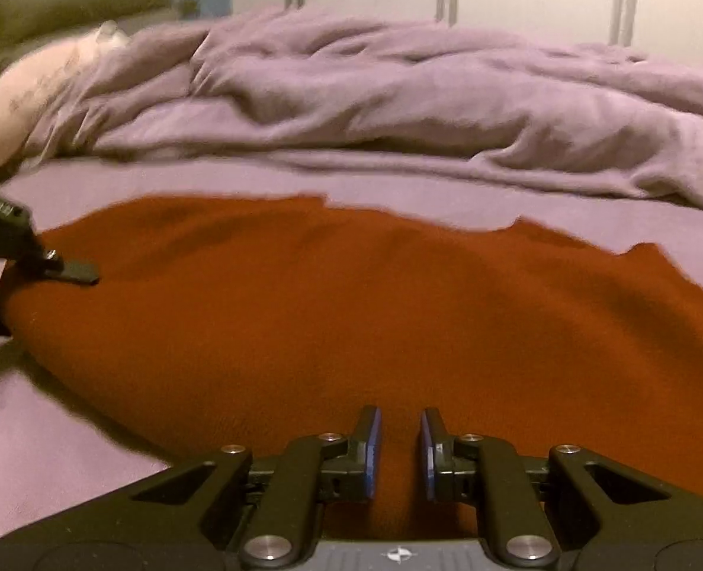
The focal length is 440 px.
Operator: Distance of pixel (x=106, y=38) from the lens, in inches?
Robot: 29.6 inches.
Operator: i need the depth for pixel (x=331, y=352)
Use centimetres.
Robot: 19.6 centimetres.
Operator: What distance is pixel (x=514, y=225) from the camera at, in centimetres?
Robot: 32.9 centimetres.
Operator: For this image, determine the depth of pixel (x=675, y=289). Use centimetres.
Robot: 22.2 centimetres.
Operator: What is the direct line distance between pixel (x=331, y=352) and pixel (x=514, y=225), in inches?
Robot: 8.1 inches.
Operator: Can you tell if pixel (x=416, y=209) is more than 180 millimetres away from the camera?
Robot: Yes.
